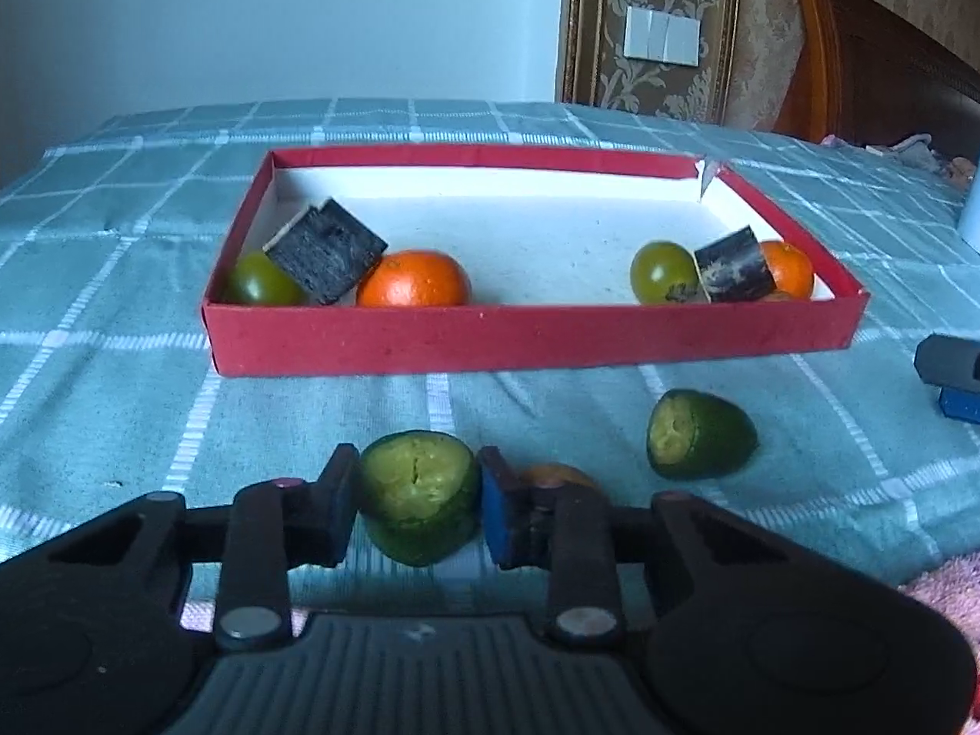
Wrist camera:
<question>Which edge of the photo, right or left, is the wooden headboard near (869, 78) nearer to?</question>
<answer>right</answer>
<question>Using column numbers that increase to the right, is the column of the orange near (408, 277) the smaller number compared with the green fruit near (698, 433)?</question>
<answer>yes</answer>
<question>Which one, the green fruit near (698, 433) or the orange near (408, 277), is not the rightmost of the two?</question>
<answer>the orange</answer>
